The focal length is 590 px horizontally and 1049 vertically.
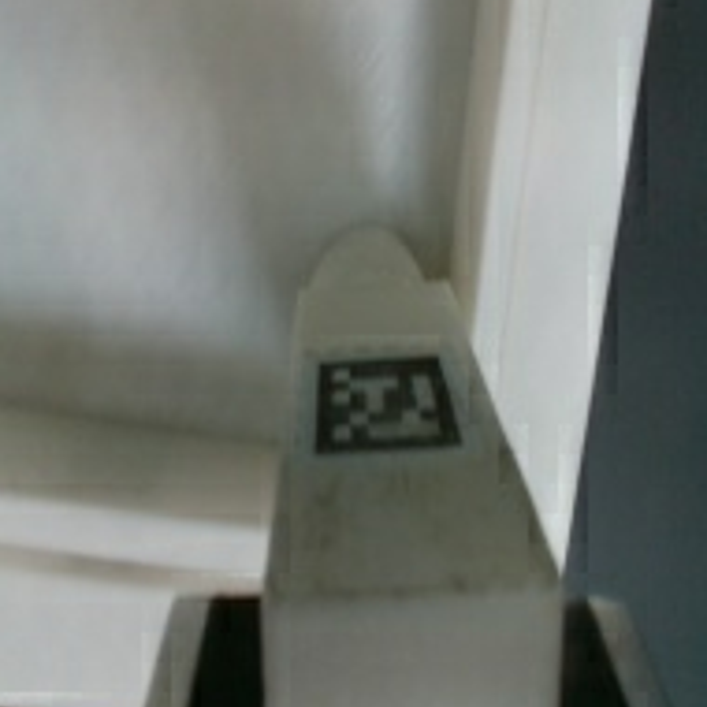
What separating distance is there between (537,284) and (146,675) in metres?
0.098

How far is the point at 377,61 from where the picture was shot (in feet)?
0.446

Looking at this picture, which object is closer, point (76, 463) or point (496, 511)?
point (496, 511)

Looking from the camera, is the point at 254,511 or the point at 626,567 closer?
the point at 254,511

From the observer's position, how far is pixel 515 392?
0.411 ft

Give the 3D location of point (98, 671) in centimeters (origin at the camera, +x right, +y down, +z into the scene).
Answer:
(-5.6, 4.0, 13.2)

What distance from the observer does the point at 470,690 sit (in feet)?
0.202

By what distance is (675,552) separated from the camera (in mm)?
170

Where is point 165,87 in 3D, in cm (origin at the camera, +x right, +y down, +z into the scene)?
(-4.3, -3.4, 13.4)

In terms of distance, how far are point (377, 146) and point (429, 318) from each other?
4.9 centimetres

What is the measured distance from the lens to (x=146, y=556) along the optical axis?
5.00 inches

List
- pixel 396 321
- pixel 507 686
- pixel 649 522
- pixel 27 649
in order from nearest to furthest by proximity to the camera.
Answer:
pixel 507 686 → pixel 396 321 → pixel 27 649 → pixel 649 522

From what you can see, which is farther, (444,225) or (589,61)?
(444,225)

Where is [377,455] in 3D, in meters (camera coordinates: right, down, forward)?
(0.003, 0.007, 0.074)

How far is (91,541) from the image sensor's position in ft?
0.411

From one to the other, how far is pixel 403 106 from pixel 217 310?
53 mm

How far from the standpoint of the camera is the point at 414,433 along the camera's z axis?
77 millimetres

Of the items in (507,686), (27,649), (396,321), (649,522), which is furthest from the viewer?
(649,522)

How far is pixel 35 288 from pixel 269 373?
5.6 centimetres

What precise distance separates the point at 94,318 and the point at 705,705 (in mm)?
186

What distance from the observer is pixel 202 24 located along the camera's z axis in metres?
0.132

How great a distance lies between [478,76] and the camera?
0.131 m

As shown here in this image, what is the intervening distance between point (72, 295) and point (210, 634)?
0.274 feet
